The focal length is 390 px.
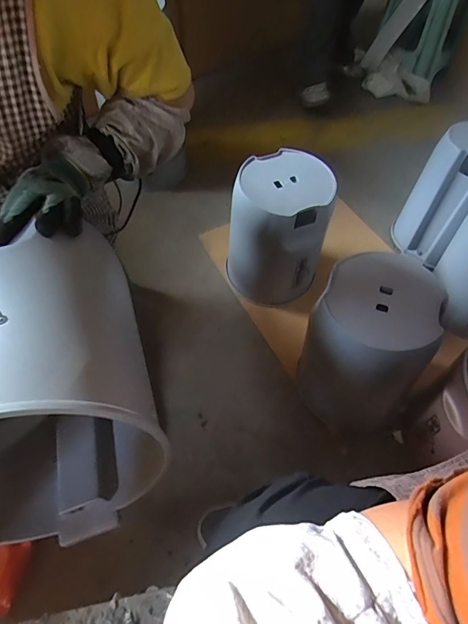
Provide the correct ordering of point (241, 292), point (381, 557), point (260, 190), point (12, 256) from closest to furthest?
point (381, 557) → point (12, 256) → point (260, 190) → point (241, 292)

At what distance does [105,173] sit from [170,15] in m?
1.634

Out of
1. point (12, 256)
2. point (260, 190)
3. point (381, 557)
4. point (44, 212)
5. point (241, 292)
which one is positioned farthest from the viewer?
point (241, 292)

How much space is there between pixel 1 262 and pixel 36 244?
1.73 inches

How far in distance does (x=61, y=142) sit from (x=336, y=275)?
19.81 inches

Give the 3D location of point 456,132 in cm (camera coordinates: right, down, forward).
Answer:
(60.3, -48.7, 106.4)

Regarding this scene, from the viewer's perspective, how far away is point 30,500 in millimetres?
459

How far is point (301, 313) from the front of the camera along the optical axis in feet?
3.551

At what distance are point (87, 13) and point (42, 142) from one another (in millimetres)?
173

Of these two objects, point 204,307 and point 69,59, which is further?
point 204,307

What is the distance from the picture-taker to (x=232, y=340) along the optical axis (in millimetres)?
1043

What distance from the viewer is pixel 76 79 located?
1.728ft

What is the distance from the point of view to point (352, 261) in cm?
74.1

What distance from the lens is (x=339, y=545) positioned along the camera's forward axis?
22.4cm

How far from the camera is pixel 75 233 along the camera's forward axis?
47.9 centimetres

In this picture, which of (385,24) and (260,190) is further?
(385,24)

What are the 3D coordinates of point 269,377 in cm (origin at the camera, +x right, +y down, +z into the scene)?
(8.8, 16.3, 97.8)

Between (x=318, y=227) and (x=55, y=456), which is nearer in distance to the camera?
(x=55, y=456)

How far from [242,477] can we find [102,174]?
0.666 meters

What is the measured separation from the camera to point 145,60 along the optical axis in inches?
21.04

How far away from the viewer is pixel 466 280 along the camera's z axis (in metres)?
0.923

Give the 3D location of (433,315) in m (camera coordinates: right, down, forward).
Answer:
(0.341, 0.005, 0.673)

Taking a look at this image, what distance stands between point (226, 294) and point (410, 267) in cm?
53.4
